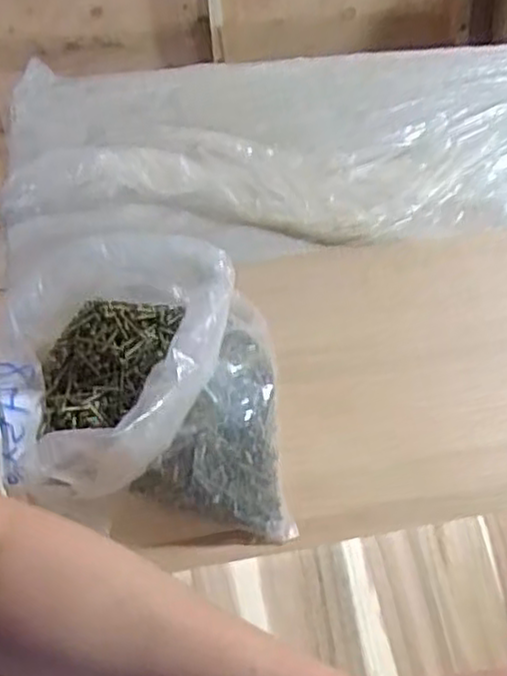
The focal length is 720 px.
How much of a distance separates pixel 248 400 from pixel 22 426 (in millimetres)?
163

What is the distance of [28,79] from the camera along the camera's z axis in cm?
90.2

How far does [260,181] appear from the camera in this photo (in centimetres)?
80.6

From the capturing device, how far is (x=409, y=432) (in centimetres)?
60.3

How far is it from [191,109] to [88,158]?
16.8cm

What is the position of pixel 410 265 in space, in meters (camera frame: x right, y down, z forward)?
(0.157, -0.066, 0.720)

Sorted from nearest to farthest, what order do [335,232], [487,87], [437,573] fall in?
[437,573], [335,232], [487,87]

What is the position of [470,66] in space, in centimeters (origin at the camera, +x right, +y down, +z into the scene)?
(27.9, -33.3, 96.1)

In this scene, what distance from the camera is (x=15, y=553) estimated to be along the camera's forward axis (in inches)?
12.83

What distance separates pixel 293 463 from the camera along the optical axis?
1.912 feet

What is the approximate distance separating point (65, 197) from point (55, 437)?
1.255ft

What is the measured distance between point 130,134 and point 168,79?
8.5 cm

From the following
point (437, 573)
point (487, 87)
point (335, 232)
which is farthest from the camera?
point (487, 87)

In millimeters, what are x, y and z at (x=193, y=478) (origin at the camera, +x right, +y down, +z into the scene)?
(-42, 105, 521)

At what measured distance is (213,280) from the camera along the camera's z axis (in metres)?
0.519

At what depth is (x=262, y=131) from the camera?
0.847m

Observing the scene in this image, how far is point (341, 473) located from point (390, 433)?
5.9 centimetres

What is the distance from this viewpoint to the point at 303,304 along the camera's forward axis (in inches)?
26.59

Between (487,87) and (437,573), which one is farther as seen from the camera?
(487,87)

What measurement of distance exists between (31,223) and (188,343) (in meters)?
0.378

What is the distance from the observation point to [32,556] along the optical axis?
326 millimetres

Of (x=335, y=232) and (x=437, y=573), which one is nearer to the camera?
(x=437, y=573)
